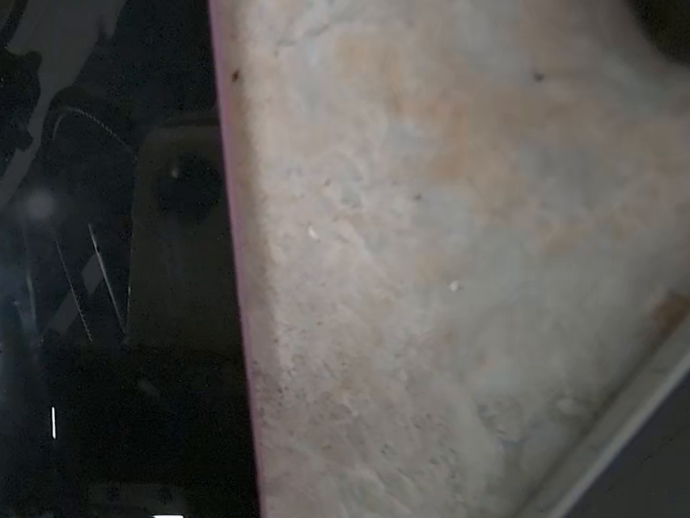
The spot at (311, 208) is farther from the camera than the pink-edged phone near (20, 278) by 0.021 m.
Looking through the camera, the spot at (212, 371) is about 0.097 m away.
The z-distance from the camera to the spot at (61, 291) is 0.088 m.
The camera is separated from the spot at (514, 50) by 0.114 m.
From where the picture was taken, the spot at (493, 203) is about 0.115 m away.
The spot at (582, 41) is at a depth of 0.116 m.
Relative to the camera, the spot at (443, 115) sits at a depth of 0.111 m.
